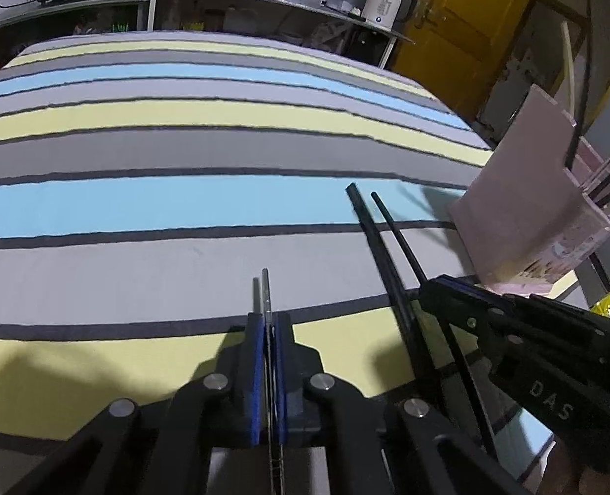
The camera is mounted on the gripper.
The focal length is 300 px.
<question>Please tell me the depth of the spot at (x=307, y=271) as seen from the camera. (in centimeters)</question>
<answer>The camera is 16 cm from the spot at (x=307, y=271).</answer>
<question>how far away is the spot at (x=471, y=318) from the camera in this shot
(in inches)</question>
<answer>5 in or so.</answer>
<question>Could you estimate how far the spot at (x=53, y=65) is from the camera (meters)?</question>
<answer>Depth: 0.21 m.</answer>
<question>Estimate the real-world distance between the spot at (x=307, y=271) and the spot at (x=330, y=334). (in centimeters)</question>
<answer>Best guess: 4 cm.</answer>
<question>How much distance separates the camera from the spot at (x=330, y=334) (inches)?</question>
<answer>The depth is 6 in.</answer>
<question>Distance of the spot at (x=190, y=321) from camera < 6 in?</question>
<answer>Yep</answer>
